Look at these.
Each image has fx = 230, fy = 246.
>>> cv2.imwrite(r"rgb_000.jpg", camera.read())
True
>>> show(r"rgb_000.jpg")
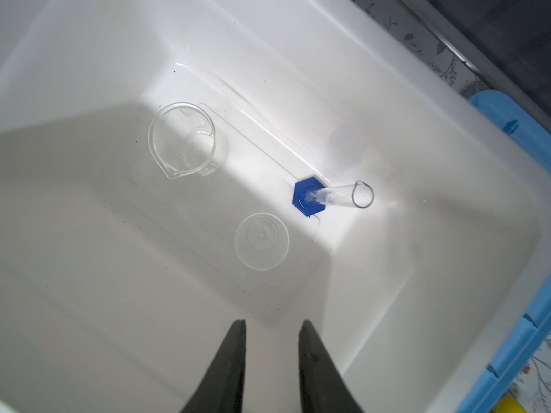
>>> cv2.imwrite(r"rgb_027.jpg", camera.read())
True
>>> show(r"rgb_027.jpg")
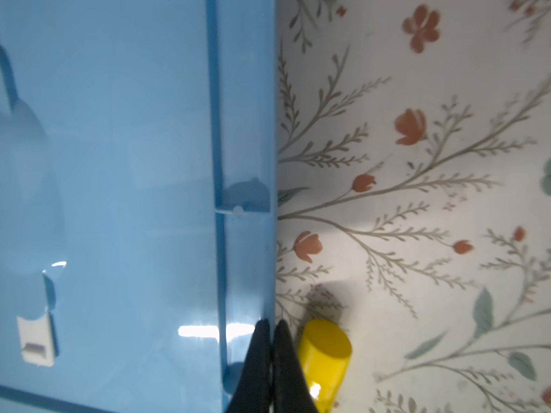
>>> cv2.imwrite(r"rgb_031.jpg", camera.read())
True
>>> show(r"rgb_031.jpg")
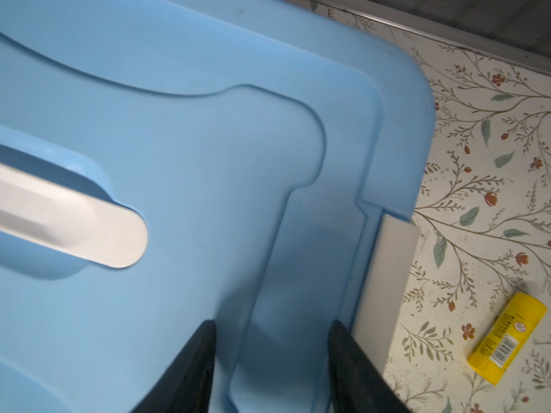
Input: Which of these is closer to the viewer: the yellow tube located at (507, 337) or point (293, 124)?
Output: Point (293, 124) is nearer.
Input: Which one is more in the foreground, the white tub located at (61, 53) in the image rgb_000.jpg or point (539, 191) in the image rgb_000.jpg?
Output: Pretty sure it's point (539, 191) in the image rgb_000.jpg.
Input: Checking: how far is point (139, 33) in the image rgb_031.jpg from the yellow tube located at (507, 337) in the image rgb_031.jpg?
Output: Straight line: 399 mm.
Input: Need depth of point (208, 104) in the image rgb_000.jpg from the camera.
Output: Depth: 266 mm.
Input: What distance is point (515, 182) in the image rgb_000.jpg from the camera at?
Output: It's 113 mm away.
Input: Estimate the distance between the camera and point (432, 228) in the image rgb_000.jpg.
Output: Approximately 170 mm.
